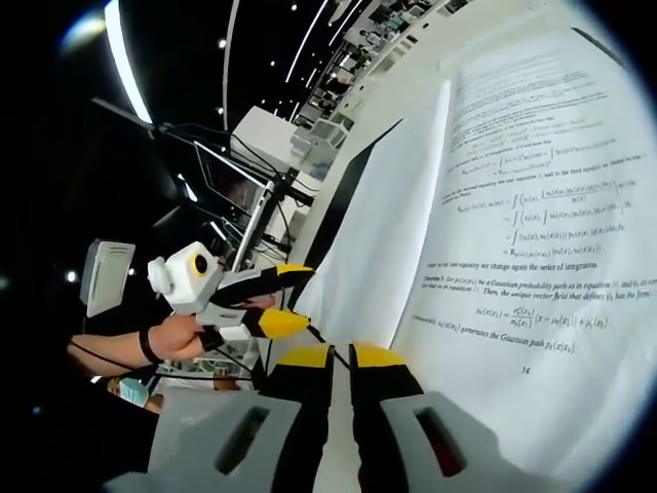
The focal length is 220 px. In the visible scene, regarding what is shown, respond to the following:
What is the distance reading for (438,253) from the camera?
109 mm

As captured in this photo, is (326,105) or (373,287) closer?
(373,287)

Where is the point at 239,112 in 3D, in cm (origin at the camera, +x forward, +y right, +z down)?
(367.9, -213.1, -303.3)

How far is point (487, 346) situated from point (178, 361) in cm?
34.8

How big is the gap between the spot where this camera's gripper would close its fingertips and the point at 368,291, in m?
0.050

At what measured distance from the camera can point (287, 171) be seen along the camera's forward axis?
427.9 cm

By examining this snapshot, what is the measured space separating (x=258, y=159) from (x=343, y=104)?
2.459 metres

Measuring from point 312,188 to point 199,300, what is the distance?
1.880 metres

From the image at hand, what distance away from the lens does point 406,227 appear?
0.491 feet

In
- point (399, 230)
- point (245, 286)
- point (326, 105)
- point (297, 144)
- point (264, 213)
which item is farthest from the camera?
point (326, 105)

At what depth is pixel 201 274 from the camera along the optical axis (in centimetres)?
21.3

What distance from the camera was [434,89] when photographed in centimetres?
21.7

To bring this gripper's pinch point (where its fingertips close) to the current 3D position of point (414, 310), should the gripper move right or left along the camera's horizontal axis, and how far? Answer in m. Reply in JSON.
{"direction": "right", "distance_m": 0.037}

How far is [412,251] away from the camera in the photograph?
0.132 metres

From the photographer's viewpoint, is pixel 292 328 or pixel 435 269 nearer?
pixel 435 269

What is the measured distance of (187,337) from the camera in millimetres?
213

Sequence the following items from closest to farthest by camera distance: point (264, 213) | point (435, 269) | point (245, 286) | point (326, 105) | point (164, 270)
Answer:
point (435, 269) < point (164, 270) < point (245, 286) < point (264, 213) < point (326, 105)

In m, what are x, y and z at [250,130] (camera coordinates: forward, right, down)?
(3.843, -1.834, -2.559)

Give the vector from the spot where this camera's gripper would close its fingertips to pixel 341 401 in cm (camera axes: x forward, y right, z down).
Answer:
(0.5, -0.1, 4.7)

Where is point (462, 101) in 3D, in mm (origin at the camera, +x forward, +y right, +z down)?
(130, 108, -130)

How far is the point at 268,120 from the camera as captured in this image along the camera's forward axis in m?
3.956

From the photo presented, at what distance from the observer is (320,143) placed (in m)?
3.274

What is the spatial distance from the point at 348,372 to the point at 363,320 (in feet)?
0.135

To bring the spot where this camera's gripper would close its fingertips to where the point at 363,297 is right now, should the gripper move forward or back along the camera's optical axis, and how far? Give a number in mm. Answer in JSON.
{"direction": "forward", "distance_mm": 35}

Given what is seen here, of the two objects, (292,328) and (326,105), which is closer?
(292,328)

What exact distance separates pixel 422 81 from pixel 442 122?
22.6 centimetres

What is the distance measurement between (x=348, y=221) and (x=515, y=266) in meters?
0.222
